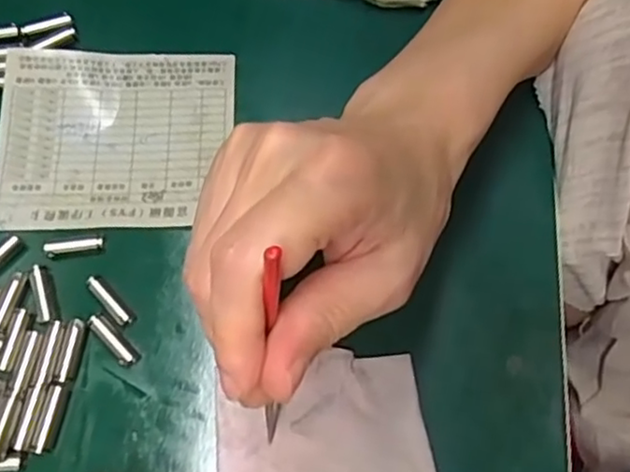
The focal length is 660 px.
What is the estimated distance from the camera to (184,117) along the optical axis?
12.11 inches

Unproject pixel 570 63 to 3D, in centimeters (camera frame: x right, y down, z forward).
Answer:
(10.5, -7.1, 27.0)

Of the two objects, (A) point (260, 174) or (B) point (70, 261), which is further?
(B) point (70, 261)

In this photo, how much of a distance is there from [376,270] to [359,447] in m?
0.101

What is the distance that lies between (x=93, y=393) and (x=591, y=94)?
0.231 metres

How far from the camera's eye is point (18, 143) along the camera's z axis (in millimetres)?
300

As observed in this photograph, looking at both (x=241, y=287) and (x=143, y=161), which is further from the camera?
(x=143, y=161)

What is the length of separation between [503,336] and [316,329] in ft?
0.433

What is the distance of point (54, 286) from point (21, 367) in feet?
0.113

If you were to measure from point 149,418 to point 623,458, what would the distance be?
29.9 centimetres

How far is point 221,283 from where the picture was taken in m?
0.163

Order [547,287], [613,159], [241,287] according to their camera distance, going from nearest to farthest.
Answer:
1. [241,287]
2. [613,159]
3. [547,287]

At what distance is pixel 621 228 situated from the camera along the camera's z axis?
27.9 cm

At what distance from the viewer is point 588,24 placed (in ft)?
0.844

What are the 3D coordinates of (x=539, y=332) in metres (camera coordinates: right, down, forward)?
(0.093, 0.039, 0.286)

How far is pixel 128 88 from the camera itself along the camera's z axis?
1.020 ft

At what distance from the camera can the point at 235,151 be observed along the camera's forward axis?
193 millimetres

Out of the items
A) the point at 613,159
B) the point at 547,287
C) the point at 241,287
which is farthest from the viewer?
the point at 547,287

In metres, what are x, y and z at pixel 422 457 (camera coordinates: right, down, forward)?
(0.040, 0.083, 0.265)

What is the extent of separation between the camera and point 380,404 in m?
0.272

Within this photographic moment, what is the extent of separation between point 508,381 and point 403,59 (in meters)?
0.136

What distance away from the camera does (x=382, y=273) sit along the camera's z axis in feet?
0.641

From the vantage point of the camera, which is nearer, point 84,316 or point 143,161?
point 84,316
